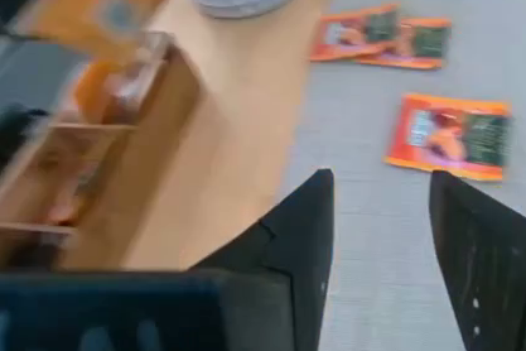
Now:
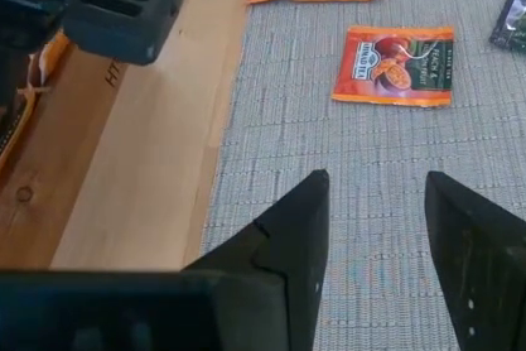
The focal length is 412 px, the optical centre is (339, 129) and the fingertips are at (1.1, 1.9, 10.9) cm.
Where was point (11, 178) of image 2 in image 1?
[95, 210]
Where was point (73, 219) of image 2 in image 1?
[139, 252]
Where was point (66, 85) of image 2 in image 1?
[148, 125]
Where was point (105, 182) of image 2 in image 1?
[170, 220]
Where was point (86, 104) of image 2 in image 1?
[162, 144]
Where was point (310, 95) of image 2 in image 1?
[366, 155]
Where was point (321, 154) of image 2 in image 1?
[372, 215]
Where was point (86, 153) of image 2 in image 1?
[155, 193]
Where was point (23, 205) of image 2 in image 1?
[101, 235]
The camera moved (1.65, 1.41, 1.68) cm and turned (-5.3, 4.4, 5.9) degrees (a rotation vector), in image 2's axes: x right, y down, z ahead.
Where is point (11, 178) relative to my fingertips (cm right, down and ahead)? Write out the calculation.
Match in image 1: (95, 210)
Lens distortion: small
Corrected for the turn = (95, 210) rotated by (5.3, -4.4, -5.9) degrees = (63, 201)
Disparity in x = 63 - 11 = 52 px
Pixels from centre = 63 - 339 = -276 px
Depth = (focal length * move right - pixels from centre * move ahead) / disparity = (412 * 1.65 - (-276) * 1.68) / 52 = (679.8 - (-463.68)) / 52 = 1143.48 / 52 = 22.0 cm
Right of the camera ~ -17.8 cm
Down from the camera ~ 2.6 cm
From the fingertips = (right, down, depth) - fingertips = (-17.8, 2.6, 22.0) - (1.1, 1.9, 10.9) = (-18.9, 0.7, 11.1) cm
Between the fingers? no
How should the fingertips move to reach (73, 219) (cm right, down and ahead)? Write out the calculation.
Match in image 1: (139, 252)
Lens distortion: small
Corrected for the turn = (139, 252) rotated by (5.3, -4.4, -5.9) degrees = (116, 237)
Disparity in x = 116 - 73 = 43 px
Pixels from centre = 116 - 339 = -223 px
Depth = (focal length * move right - pixels from centre * move ahead) / disparity = (412 * 1.65 - (-223) * 1.68) / 43 = (679.8 - (-374.64)) / 43 = 1054.44 / 43 = 24.5 cm
Right of the camera ~ -16.0 cm
Down from the camera ~ 5.4 cm
From the fingertips = (right, down, depth) - fingertips = (-16.0, 5.4, 24.5) - (1.1, 1.9, 10.9) = (-17.1, 3.5, 13.6) cm
Between the fingers? no
